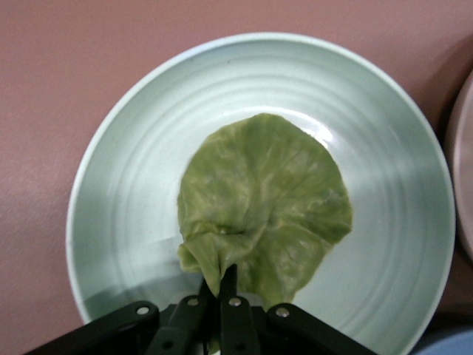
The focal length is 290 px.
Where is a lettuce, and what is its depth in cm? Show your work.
Pixel: (262, 208)
Edge pixels: (203, 275), (316, 140)
Apparent size = sqrt((316 - 203)^2 + (275 - 140)^2) = 176 px
Actual size: about 8.8 cm
Distance = focal length * actual size / apparent size = 290 * 8.8 / 176 = 14.5 cm
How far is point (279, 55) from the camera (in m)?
0.14
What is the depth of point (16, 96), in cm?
14.8
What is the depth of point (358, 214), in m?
0.17
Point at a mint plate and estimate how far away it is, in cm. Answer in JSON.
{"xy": [134, 222], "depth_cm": 15.0}
